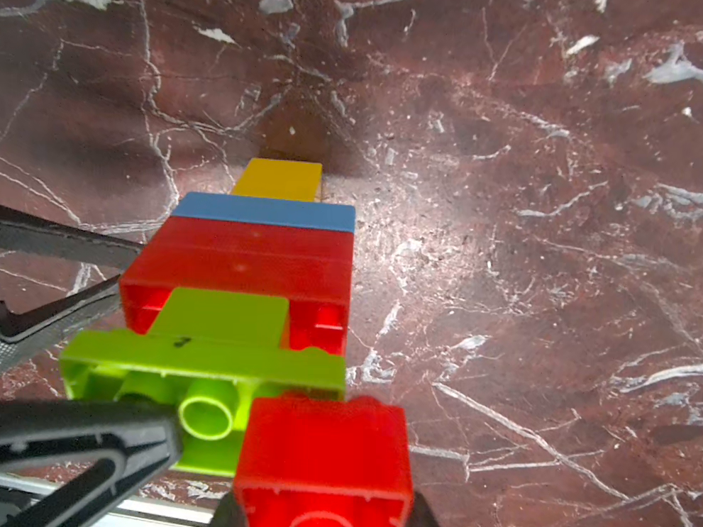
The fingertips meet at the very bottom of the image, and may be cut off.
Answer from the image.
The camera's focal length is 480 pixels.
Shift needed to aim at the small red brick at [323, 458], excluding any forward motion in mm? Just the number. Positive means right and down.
(+0, -14)
